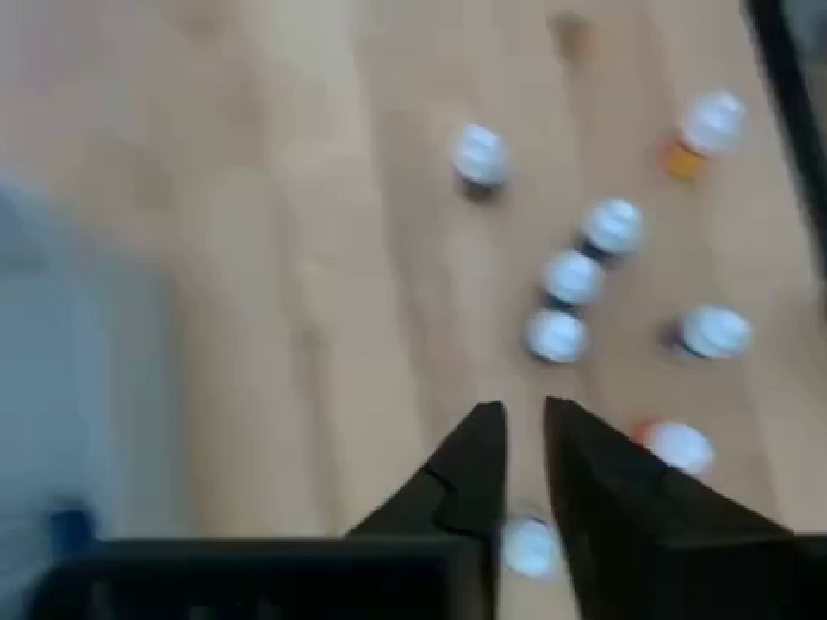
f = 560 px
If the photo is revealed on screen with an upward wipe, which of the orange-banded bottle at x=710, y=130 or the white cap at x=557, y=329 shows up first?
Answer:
the white cap
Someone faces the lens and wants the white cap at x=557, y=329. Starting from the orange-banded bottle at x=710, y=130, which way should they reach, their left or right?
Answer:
right
